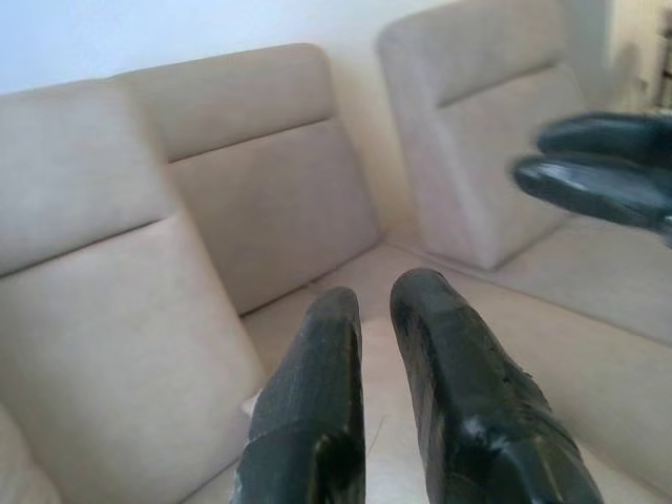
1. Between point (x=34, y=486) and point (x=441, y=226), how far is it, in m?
0.895 metres
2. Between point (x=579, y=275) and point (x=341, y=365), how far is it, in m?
1.020 metres
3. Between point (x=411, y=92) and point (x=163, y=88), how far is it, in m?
0.540 metres
